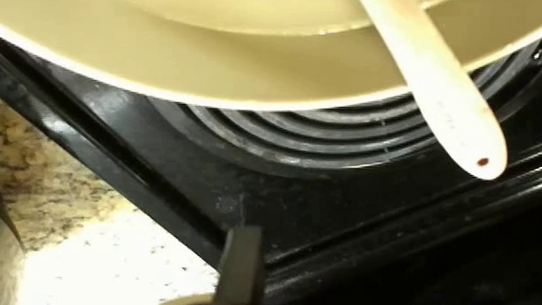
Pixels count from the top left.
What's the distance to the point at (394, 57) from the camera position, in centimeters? 24.2 cm from the camera.
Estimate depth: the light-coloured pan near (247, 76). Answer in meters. Roughly 0.260 m from the viewpoint.
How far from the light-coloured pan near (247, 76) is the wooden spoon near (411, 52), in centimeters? My estimate is 6.3 cm.
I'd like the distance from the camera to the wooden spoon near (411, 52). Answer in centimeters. Around 23.5 cm.
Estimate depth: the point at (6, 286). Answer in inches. About 16.1 in from the camera.
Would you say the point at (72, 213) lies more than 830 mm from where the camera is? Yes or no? no
